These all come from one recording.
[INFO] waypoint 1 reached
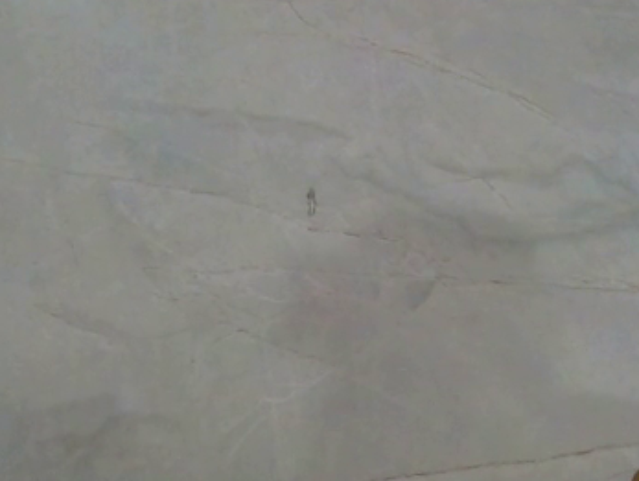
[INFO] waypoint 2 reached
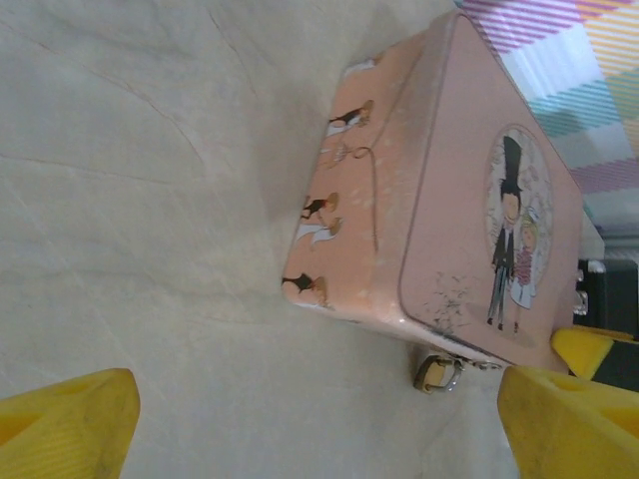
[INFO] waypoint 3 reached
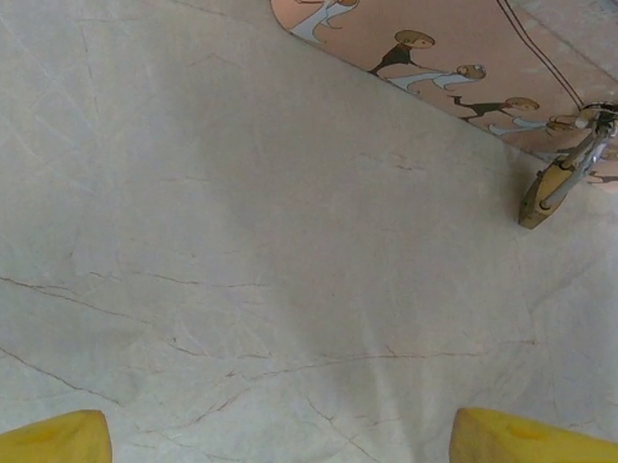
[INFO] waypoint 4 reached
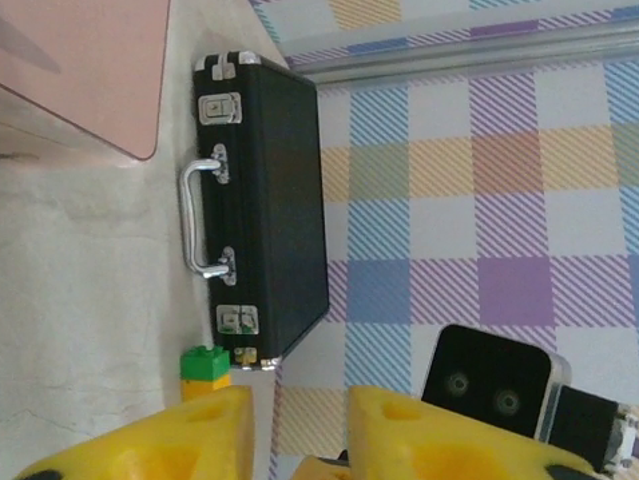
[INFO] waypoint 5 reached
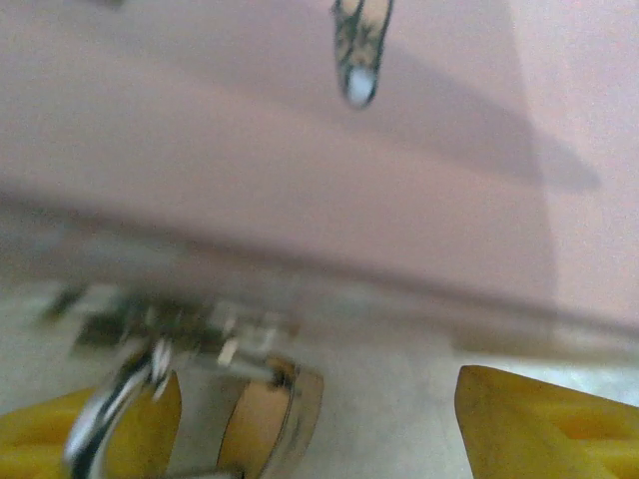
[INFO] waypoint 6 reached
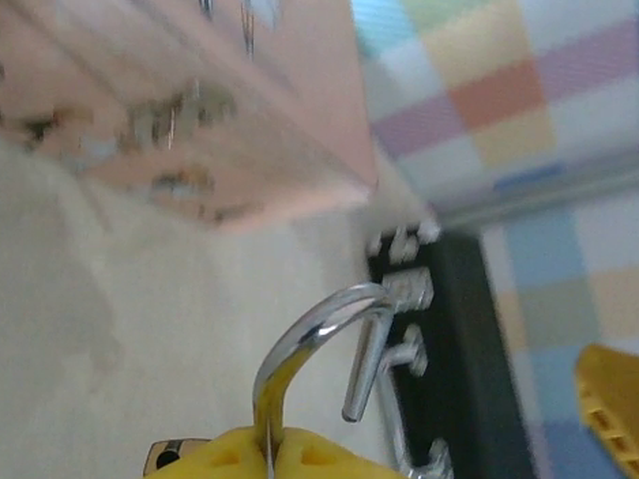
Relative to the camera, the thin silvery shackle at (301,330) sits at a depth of 8 cm.
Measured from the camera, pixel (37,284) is 18 cm away.
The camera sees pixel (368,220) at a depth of 51 cm.
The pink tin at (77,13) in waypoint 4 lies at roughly 22 cm from the camera.
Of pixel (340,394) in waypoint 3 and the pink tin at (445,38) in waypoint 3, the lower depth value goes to the pink tin at (445,38) in waypoint 3.
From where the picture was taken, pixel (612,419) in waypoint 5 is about 7 cm away.
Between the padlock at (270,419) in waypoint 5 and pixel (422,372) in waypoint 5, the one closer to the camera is the padlock at (270,419) in waypoint 5.
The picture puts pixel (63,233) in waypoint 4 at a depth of 32 cm.
